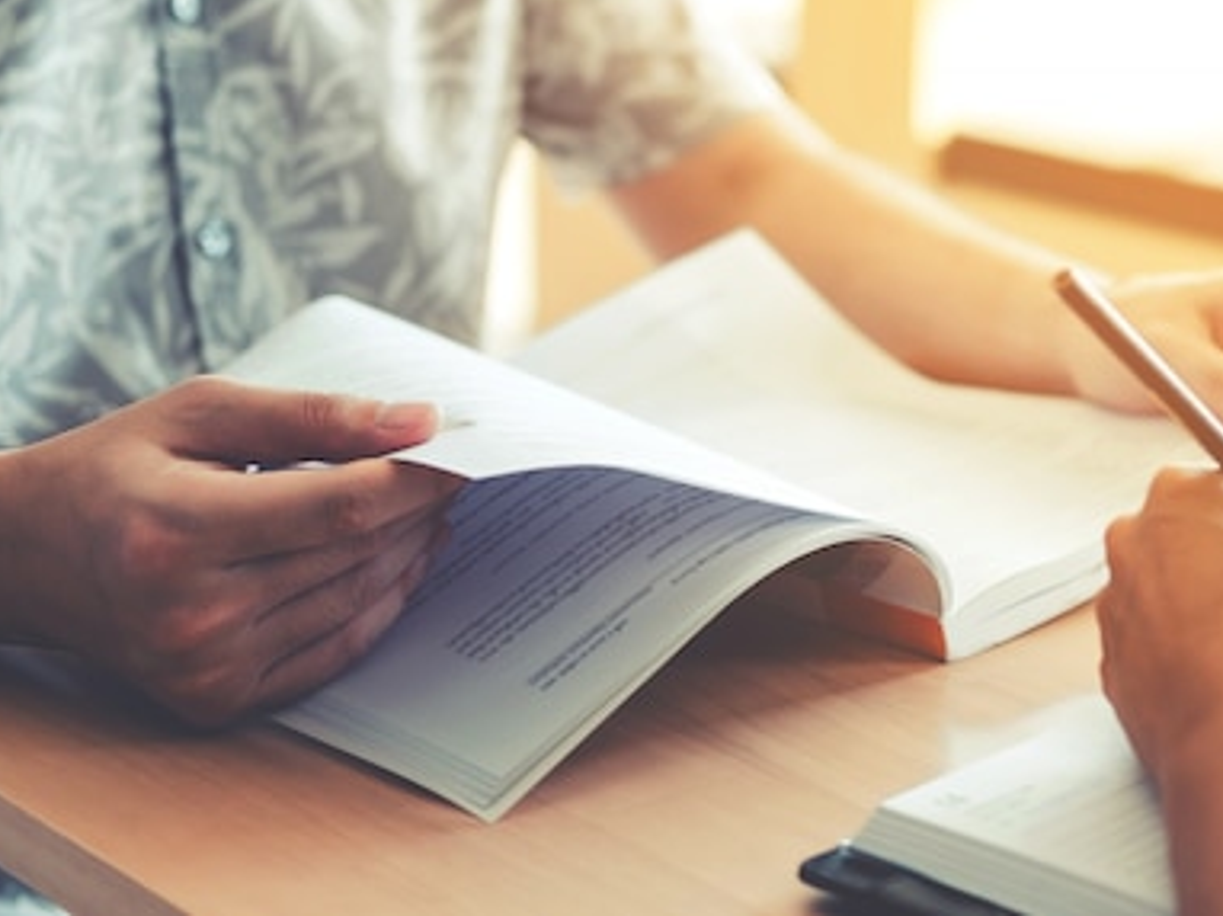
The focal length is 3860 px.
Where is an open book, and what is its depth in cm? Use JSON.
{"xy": [689, 504], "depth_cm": 114.3}
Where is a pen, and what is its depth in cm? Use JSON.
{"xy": [1179, 398], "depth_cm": 110.9}
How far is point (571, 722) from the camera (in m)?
1.084
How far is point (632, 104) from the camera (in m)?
1.562
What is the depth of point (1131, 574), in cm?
105.0
